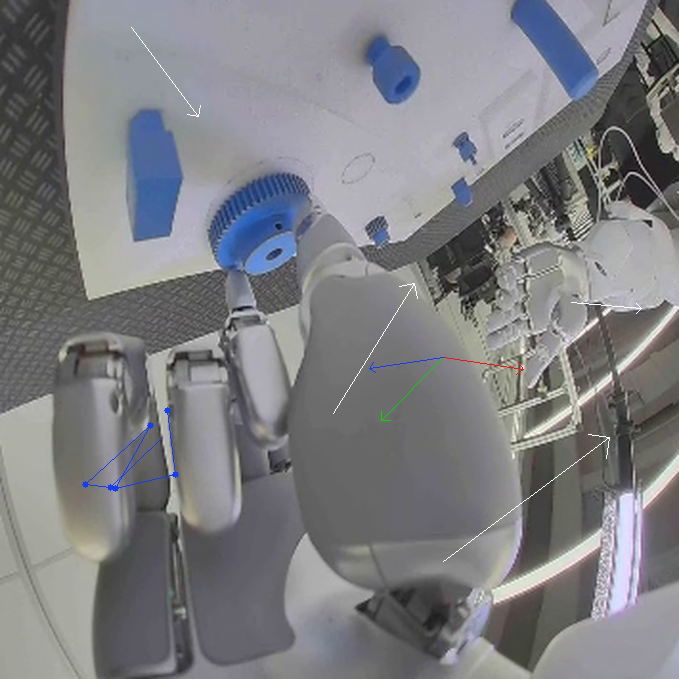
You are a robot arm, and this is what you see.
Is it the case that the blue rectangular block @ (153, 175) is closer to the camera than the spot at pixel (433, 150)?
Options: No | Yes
Yes
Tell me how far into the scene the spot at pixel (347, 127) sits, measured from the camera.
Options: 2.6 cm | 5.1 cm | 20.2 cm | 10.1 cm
10.1 cm
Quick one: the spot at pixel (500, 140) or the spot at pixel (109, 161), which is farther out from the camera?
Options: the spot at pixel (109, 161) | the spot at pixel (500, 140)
the spot at pixel (500, 140)
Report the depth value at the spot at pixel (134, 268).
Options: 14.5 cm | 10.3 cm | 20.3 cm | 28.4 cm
10.3 cm
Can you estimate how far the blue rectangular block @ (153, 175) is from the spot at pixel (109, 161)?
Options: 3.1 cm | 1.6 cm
3.1 cm
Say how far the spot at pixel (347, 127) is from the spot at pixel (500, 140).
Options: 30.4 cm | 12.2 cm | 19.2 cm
19.2 cm
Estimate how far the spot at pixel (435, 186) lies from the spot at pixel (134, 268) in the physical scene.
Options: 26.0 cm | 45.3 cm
26.0 cm
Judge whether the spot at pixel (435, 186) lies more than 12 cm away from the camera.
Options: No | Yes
Yes
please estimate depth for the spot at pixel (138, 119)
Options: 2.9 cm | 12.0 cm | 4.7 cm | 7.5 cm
4.7 cm
